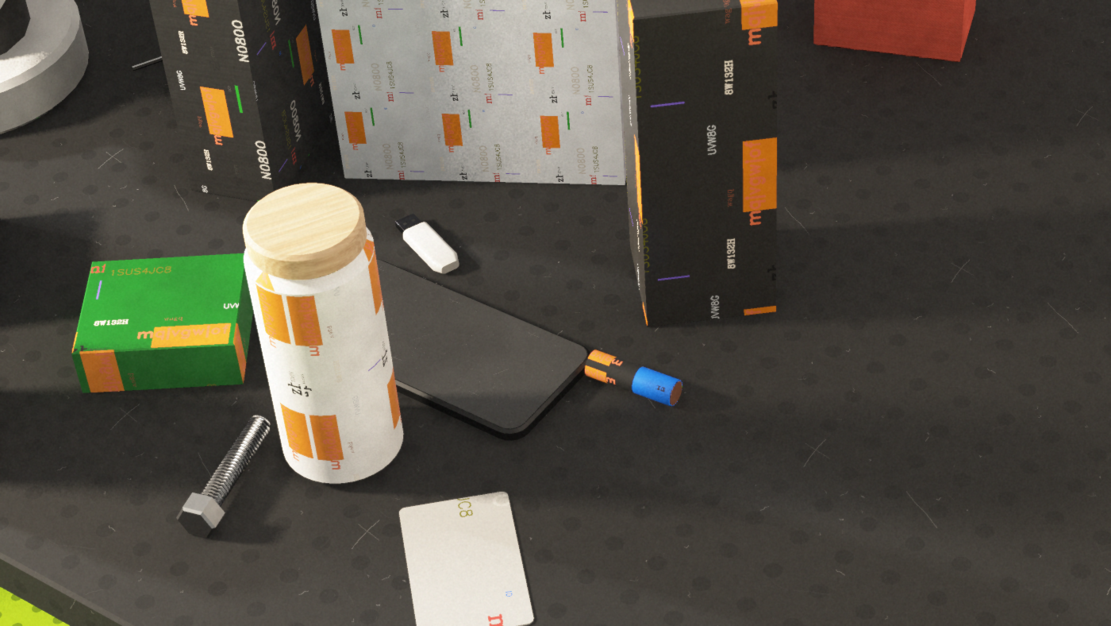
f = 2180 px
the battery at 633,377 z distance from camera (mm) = 1112
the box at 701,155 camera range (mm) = 1085
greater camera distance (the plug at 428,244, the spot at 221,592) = plug at 428,244
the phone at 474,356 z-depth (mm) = 1138
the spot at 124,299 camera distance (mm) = 1158
